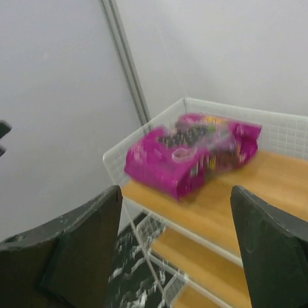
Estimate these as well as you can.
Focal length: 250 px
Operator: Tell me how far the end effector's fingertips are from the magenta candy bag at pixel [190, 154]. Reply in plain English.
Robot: Estimated at 18.8 centimetres.
